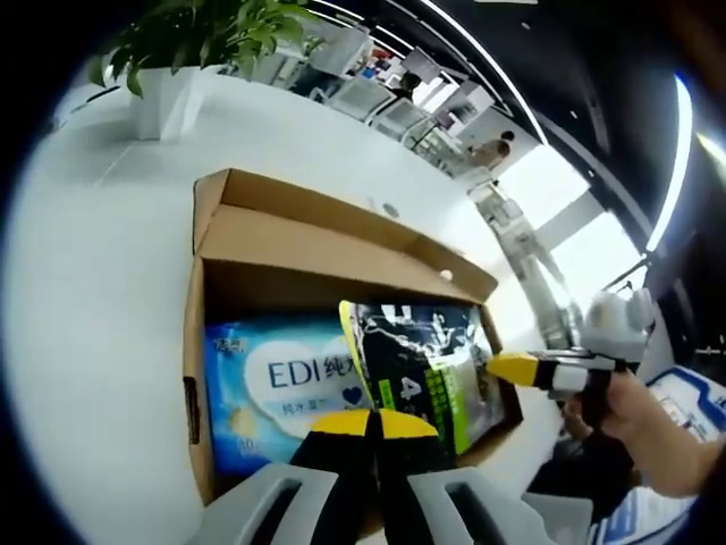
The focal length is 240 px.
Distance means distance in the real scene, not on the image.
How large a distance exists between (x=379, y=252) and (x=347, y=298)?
0.135 metres

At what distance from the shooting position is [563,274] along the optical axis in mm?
3362

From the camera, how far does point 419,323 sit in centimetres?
16.4

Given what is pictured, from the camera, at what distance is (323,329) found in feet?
0.600

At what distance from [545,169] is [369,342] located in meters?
5.466

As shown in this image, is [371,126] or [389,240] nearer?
[389,240]

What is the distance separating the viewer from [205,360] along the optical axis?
12.1 centimetres

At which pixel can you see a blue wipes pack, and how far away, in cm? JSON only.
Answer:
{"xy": [272, 386], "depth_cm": 14.1}

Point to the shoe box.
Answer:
(318, 244)

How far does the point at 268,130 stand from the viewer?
35.9 centimetres

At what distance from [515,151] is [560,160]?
1.082 m

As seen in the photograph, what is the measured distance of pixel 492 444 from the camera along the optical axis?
0.557ft

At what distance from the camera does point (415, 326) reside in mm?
161

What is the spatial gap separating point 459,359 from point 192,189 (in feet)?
1.113

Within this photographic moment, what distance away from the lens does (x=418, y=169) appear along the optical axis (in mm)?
769

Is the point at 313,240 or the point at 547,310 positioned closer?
the point at 313,240

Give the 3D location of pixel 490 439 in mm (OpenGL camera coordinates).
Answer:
(111, -140, -180)

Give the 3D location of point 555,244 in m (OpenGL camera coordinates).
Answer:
(3.355, 0.932, -3.470)

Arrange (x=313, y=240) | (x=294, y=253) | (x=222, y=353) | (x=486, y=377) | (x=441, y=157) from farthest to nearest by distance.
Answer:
1. (x=441, y=157)
2. (x=313, y=240)
3. (x=486, y=377)
4. (x=294, y=253)
5. (x=222, y=353)
